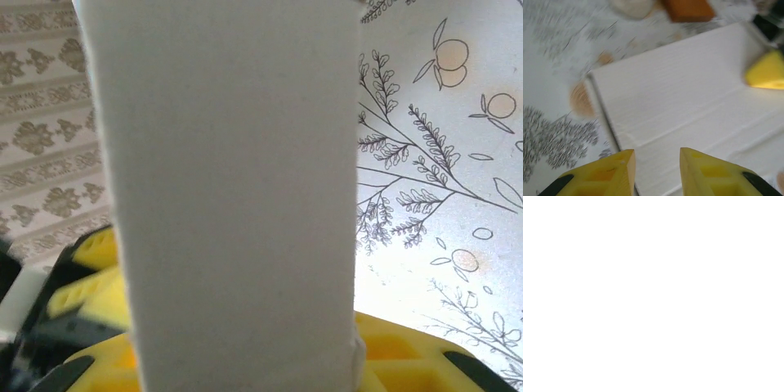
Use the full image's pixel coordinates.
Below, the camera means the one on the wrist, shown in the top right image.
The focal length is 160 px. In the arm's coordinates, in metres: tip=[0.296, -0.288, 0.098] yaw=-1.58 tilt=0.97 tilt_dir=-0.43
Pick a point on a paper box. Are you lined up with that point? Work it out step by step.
Paper box: at (686, 94)
Spot straight below the gripper: (616, 160)
Offset right in the image ~ 0.048 m
Offset up in the image ~ 0.059 m
Image right, in the arm's axes = (cos(yaw), sin(yaw)) = (cos(-1.58), sin(-1.58)) = (-0.009, -1.000)
Image up, in the arm's axes = (-sin(yaw), cos(yaw)) = (1.000, -0.009)
Move = offset right * image right + offset up * image up = 0.048 * (-0.009, -1.000) + 0.059 * (1.000, -0.009) = (0.059, -0.049) m
Target = tip + move = (0.296, -0.288) + (0.059, -0.049) = (0.355, -0.337) m
Length of the move = sqrt(0.059**2 + (-0.049)**2) = 0.077 m
Lined up (within 0.02 m)? 0.077 >= 0.02, so no
